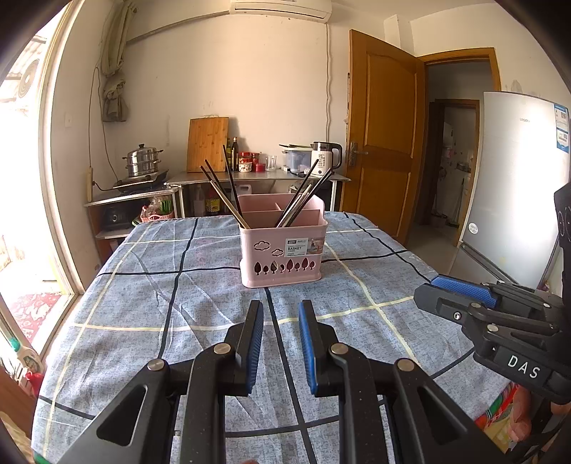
- So how far away from us is pixel (450, 322) in this picture? Spell it out.
- Twenty-eight centimetres
- Find how much deeper pixel (316, 180) is than pixel (162, 373) in this image. Spell it out.
- One hundred twenty-five centimetres
- What is the depth value of pixel (332, 356)? Spell it out.
- Eight centimetres
- Is the distance from the camera to pixel (135, 170) smaller than the distance from the camera to pixel (212, 194)? (Y/N)
- Y
- Give me the depth of pixel (420, 110). Spell it out.
- One hundred thirty-one centimetres
- how far is it pixel (332, 356) to pixel (212, 194)
Spell it out.
- One hundred sixty-seven centimetres
